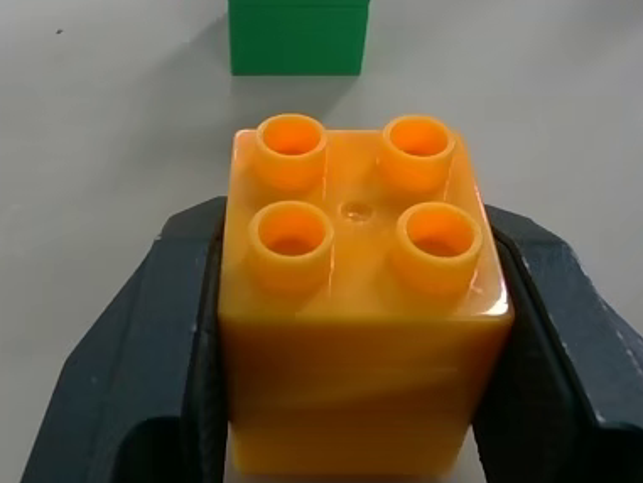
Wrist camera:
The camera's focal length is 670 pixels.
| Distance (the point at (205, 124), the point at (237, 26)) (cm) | 3 |
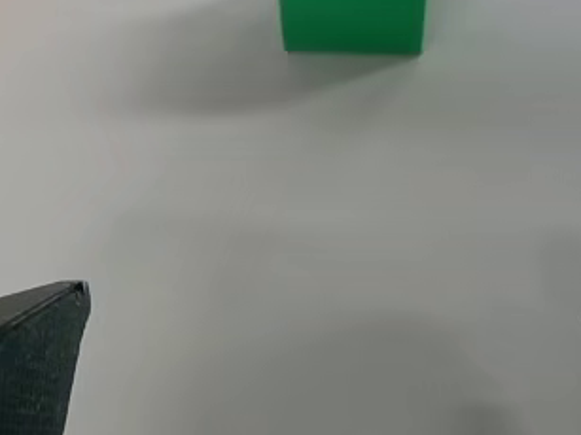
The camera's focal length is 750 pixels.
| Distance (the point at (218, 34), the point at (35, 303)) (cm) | 11 |
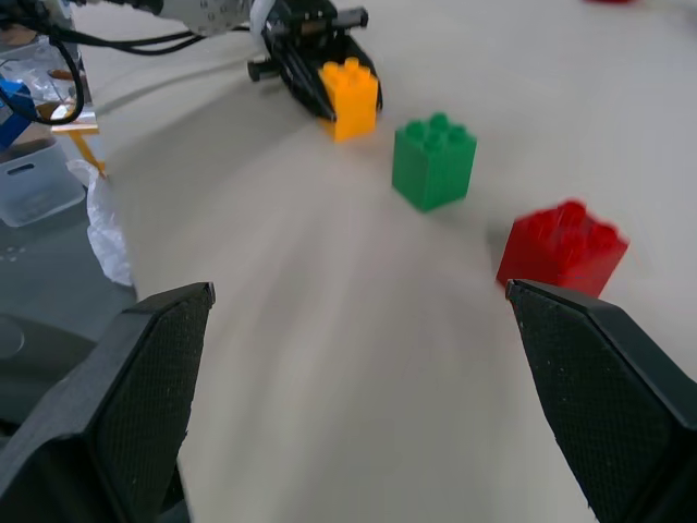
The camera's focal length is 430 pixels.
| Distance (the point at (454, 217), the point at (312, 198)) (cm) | 8 |
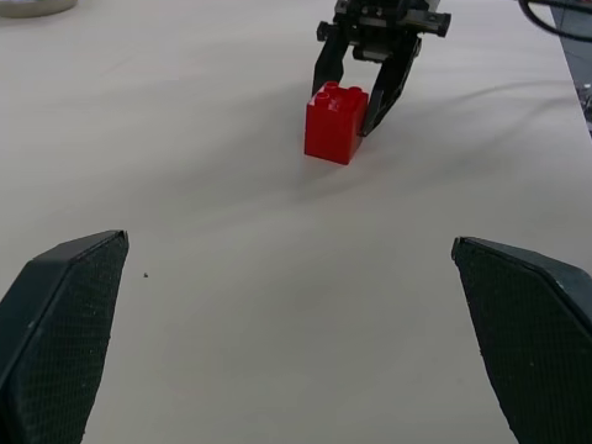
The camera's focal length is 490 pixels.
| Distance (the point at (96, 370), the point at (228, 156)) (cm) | 27 |
